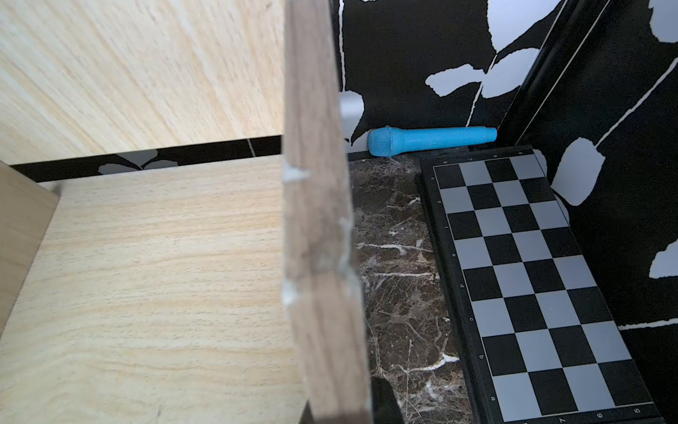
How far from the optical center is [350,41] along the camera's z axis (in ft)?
1.198

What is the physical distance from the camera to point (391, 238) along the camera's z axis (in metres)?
0.433

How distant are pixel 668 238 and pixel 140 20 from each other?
468 mm

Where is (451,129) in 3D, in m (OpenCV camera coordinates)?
(0.200, -0.135, 0.500)

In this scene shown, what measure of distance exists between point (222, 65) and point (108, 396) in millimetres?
157

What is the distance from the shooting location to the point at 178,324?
15.0 cm

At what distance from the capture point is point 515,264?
1.174 feet

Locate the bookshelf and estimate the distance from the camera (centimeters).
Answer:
[157,284], 16.2 centimeters

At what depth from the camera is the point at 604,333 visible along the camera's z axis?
0.312 metres

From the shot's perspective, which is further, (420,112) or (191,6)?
(420,112)

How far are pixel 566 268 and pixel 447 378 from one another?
202mm

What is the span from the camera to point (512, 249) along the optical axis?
1.204ft

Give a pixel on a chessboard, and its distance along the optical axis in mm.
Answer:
(528, 284), 345 mm

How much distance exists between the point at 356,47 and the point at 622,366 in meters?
0.469

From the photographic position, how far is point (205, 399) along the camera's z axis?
13.0cm

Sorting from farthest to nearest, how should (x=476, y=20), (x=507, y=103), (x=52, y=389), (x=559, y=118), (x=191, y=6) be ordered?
(x=507, y=103) > (x=559, y=118) > (x=476, y=20) > (x=52, y=389) > (x=191, y=6)

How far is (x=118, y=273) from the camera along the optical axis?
0.167 metres

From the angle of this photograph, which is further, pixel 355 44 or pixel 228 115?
pixel 355 44

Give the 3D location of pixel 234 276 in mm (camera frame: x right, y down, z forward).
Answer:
(-59, 35, 161)
